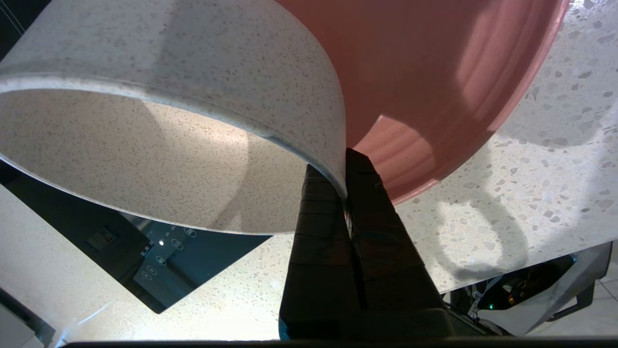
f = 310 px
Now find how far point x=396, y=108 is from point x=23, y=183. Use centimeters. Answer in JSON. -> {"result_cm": 39.4}
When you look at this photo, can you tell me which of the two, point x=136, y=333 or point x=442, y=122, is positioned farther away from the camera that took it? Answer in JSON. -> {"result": "point x=136, y=333"}
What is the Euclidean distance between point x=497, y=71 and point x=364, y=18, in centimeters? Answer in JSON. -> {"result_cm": 5.6}
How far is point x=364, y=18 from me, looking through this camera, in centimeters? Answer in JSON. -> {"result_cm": 13.0}
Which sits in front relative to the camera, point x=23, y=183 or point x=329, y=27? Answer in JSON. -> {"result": "point x=329, y=27"}
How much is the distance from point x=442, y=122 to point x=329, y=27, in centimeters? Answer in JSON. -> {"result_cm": 6.5}
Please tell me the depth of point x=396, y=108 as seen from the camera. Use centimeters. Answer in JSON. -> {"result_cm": 14.6}
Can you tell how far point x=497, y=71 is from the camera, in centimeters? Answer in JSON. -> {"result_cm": 11.5}
